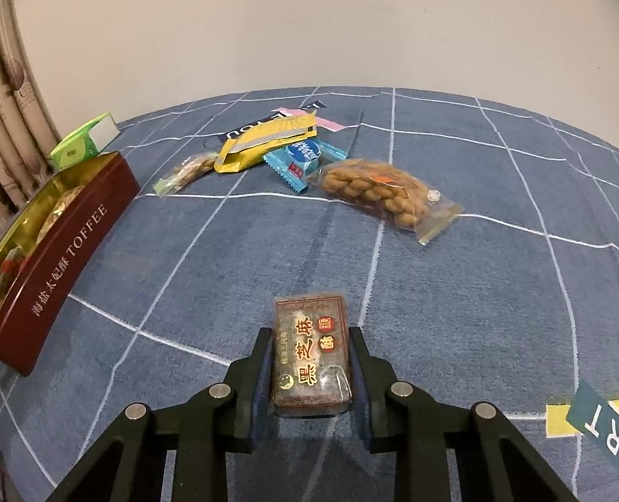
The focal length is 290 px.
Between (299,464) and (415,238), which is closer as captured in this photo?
(299,464)

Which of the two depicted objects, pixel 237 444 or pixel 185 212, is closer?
pixel 237 444

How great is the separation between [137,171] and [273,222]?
23.5cm

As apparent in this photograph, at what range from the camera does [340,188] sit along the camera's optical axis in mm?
192

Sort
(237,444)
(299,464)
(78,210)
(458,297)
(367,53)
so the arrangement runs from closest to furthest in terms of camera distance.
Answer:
(237,444) < (299,464) < (458,297) < (78,210) < (367,53)

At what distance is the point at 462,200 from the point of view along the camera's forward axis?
18.5cm

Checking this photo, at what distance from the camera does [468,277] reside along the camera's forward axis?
0.141 m

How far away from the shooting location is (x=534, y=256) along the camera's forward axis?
142 mm

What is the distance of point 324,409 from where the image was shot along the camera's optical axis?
3.82 inches

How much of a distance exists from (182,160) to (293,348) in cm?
26.9

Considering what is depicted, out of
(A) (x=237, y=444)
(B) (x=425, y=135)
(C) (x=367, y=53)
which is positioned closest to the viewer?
(A) (x=237, y=444)

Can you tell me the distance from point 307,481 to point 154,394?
3.46 inches

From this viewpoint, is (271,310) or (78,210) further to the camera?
(78,210)

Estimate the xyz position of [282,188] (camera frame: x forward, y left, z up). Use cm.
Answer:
(21.8, 2.1, 4.8)

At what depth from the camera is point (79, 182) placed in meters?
0.279

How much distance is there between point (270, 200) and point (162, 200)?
0.374 feet

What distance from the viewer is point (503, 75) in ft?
0.946

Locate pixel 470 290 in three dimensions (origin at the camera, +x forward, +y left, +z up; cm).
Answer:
(13.5, -8.7, -2.1)

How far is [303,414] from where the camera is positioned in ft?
0.328

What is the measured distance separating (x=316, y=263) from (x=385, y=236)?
0.151 feet

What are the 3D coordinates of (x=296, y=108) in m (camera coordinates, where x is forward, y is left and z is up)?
(0.345, 0.017, 0.191)

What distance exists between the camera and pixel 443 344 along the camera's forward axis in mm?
119

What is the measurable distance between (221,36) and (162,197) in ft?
1.142
